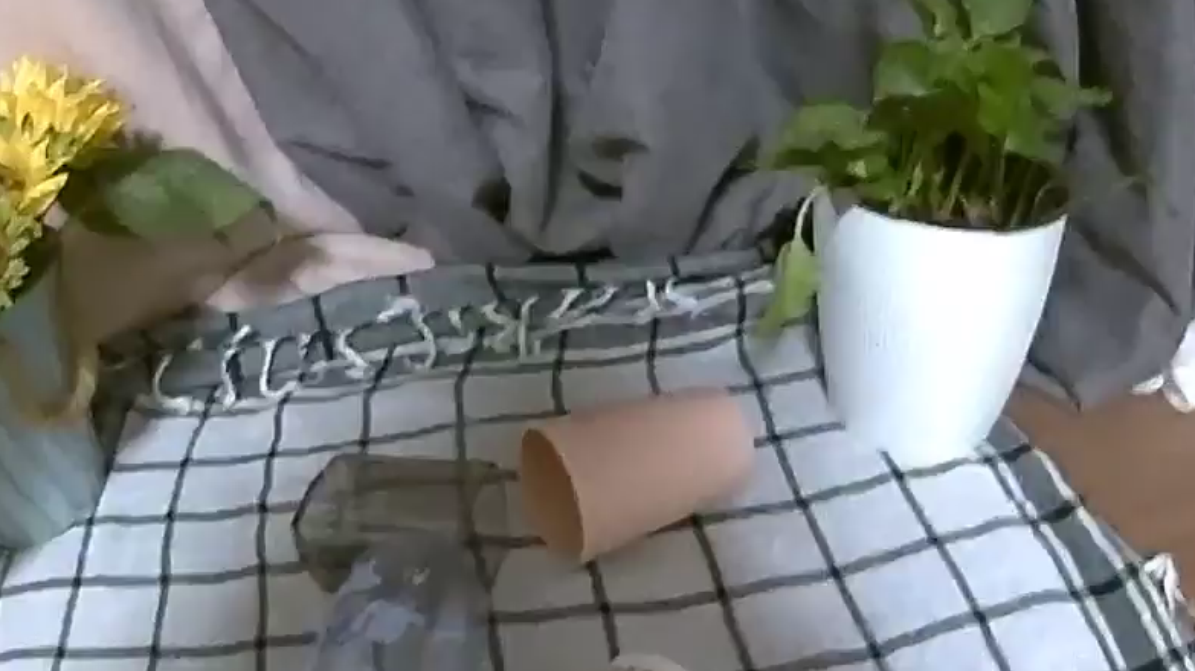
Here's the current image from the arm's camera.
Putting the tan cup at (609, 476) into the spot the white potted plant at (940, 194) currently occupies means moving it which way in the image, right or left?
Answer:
right
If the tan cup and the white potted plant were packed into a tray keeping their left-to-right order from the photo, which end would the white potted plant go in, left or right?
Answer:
right
